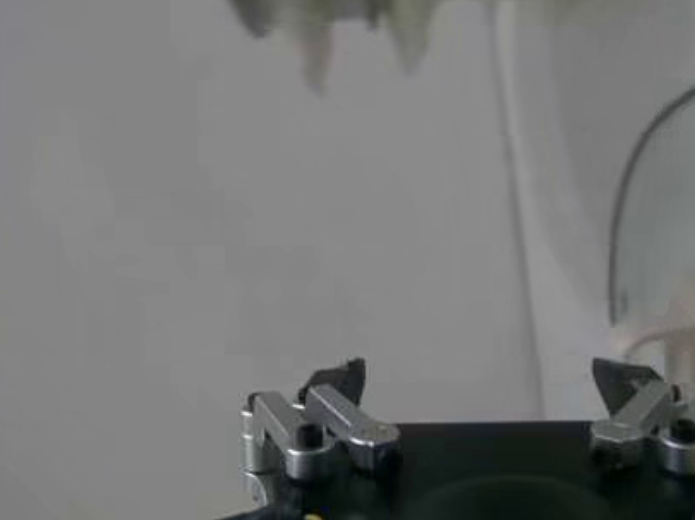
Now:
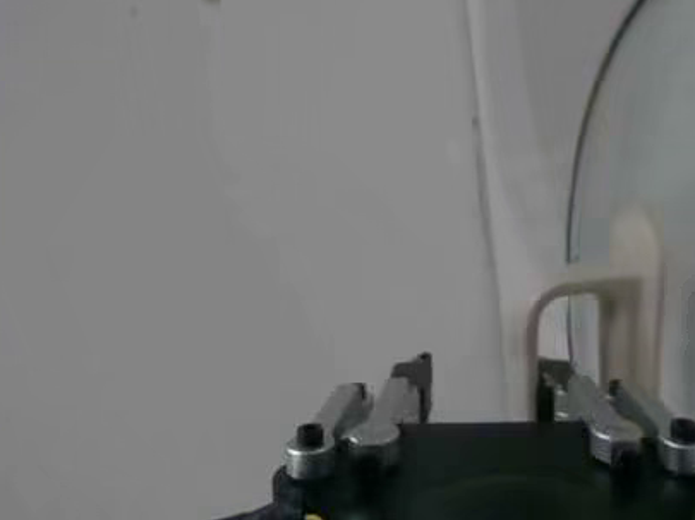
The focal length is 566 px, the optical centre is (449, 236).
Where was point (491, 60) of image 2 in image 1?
[525, 109]
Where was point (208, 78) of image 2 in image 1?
[272, 128]
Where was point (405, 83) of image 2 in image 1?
[445, 124]
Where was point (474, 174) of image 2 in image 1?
[509, 203]
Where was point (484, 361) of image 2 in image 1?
[523, 368]
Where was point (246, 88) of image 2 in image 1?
[306, 136]
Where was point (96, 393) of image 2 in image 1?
[188, 410]
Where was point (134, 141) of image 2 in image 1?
[211, 187]
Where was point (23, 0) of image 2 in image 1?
[110, 68]
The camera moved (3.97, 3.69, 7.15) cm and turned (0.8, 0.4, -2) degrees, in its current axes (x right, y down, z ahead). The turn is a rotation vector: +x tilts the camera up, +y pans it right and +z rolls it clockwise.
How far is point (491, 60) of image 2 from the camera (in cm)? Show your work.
Same point in image 1: (525, 109)
Lens distortion: small
With the camera's turn undone = (525, 109) rotated by (-0.8, -0.4, 2) degrees = (525, 120)
Parallax in y = 120 - 60 = 60 px
Pixels from centre = 120 - 236 = -116 px
Depth = (focal length · move down - pixels from centre · move ahead) / parallax = (566 · 3.69 - (-116) · 7.15) / 60 = (2088.54 - (-829.4)) / 60 = 2917.94 / 60 = 48.6 cm
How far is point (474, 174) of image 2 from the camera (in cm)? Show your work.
Same point in image 1: (509, 203)
Lens distortion: small
With the camera's turn undone = (509, 203) rotated by (-0.8, -0.4, 2) degrees = (506, 213)
Parallax in y = 213 - 174 = 39 px
Pixels from centre = 213 - 236 = -23 px
Depth = (focal length · move down - pixels from centre · move ahead) / parallax = (566 · 3.69 - (-23) · 7.15) / 39 = (2088.54 - (-164.45)) / 39 = 2252.99 / 39 = 57.8 cm
